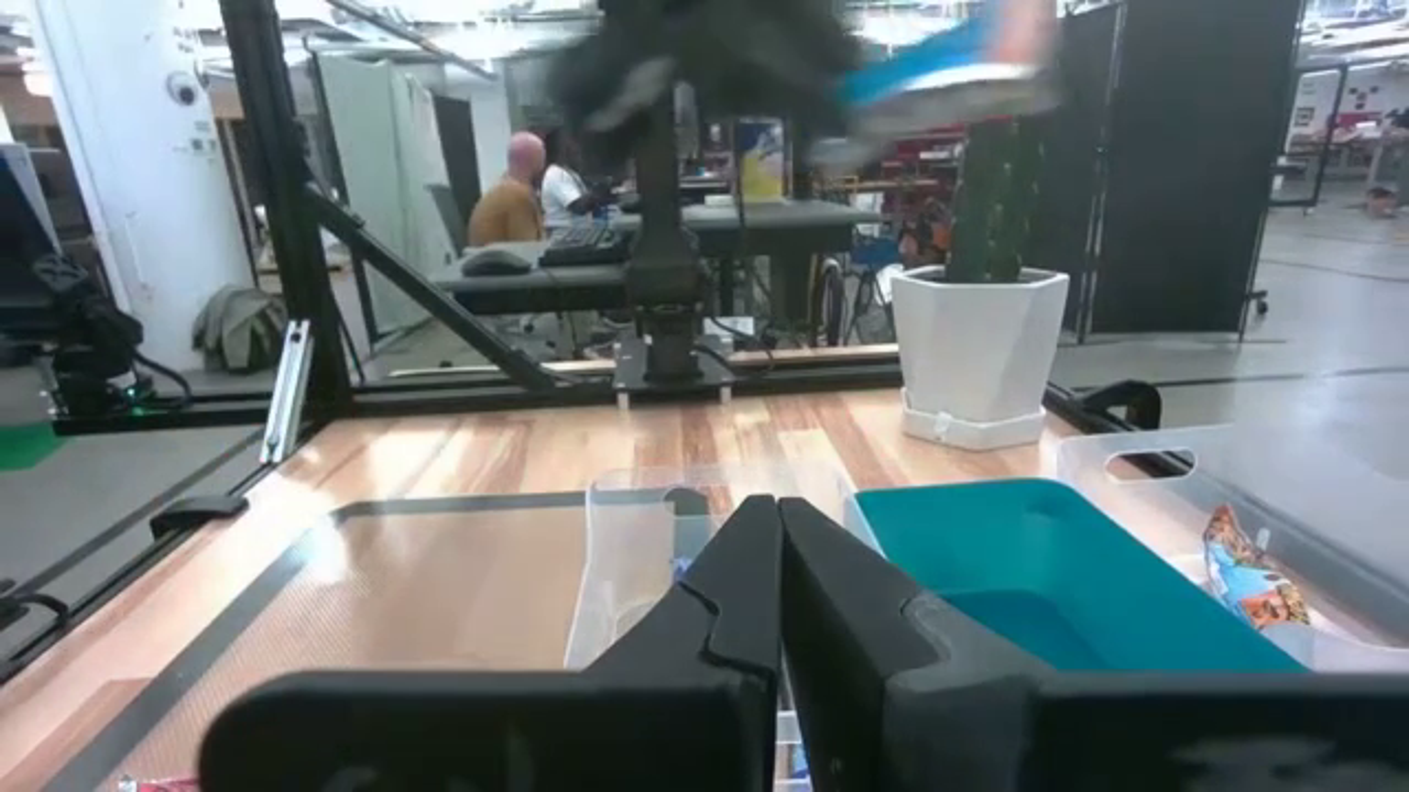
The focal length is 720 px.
which nearer the teal tub or the white pot = teal tub
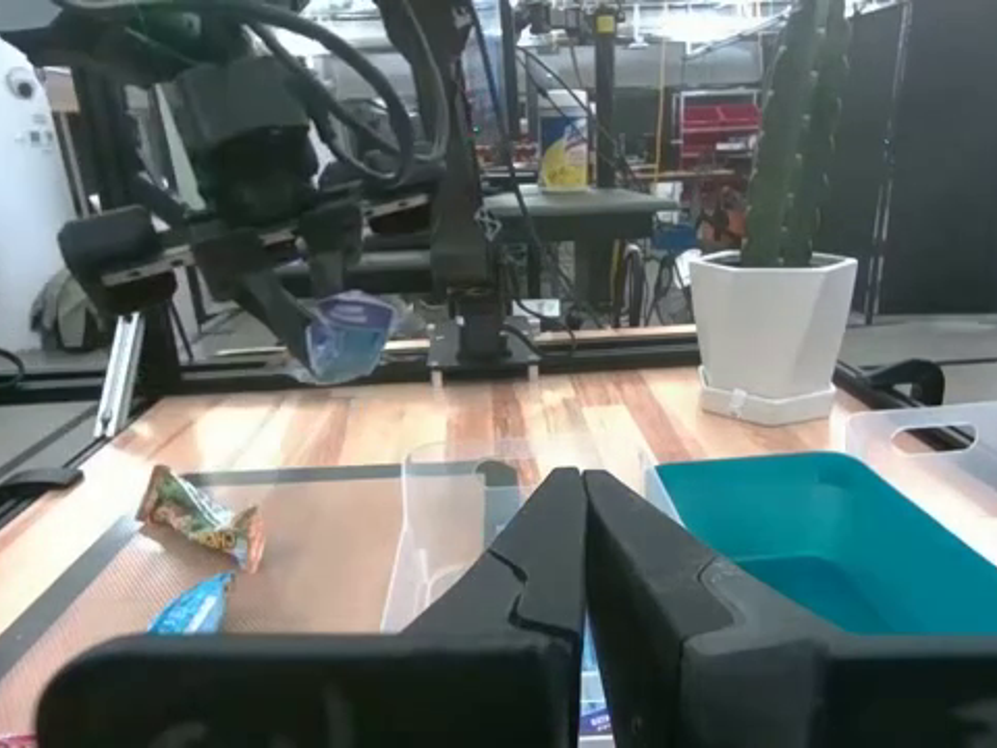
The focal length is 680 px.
which nearer the white pot or the teal tub = teal tub
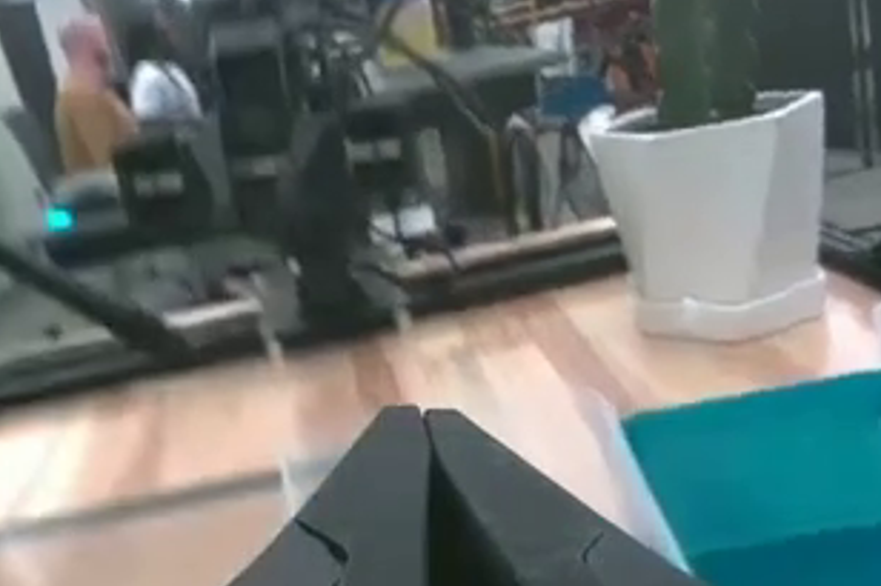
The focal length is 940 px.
which nearer the teal tub or the white pot = teal tub
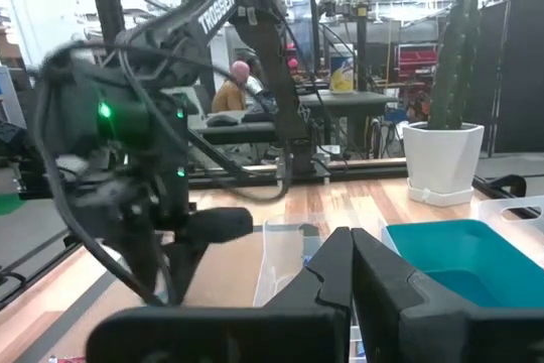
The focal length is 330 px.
which nearer the teal tub or the white pot = teal tub
